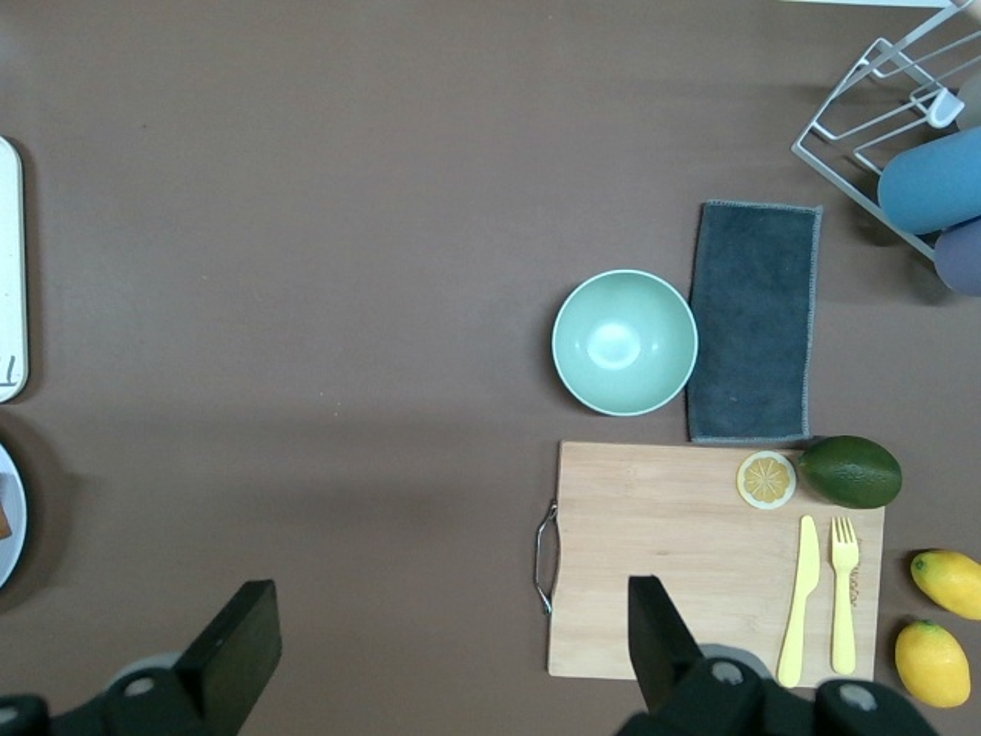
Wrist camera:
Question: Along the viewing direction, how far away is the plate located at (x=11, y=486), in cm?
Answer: 55.8 centimetres

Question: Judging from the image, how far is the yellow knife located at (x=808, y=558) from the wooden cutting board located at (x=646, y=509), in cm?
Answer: 17.1 centimetres

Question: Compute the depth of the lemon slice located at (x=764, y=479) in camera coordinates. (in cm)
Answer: 58.4 centimetres

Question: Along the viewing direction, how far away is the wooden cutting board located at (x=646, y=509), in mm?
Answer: 586 millimetres

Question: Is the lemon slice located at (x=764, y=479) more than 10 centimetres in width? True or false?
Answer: false

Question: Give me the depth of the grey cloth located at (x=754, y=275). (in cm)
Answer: 58.8 centimetres

